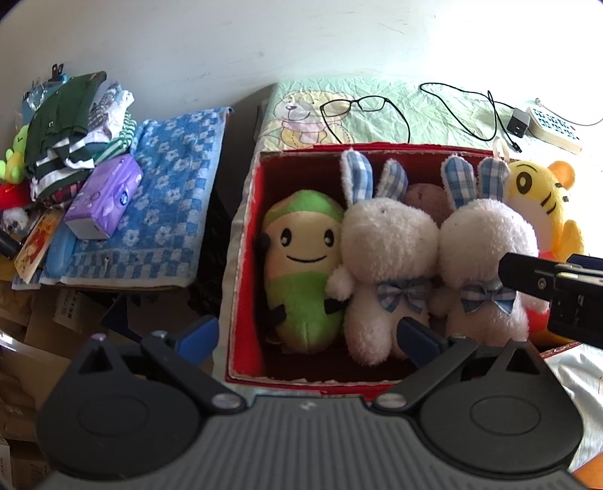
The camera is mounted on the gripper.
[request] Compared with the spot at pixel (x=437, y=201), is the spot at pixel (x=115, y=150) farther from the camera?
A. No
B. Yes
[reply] B.
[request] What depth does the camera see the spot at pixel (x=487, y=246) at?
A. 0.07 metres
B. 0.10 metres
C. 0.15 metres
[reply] C.
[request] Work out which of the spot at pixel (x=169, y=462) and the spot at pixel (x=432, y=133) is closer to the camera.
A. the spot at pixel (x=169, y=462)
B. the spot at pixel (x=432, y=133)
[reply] A.
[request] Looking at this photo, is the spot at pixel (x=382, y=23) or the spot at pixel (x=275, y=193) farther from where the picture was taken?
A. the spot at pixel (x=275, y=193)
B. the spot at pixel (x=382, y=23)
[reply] B.
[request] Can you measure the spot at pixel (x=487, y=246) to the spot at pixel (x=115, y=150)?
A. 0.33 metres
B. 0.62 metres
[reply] B.
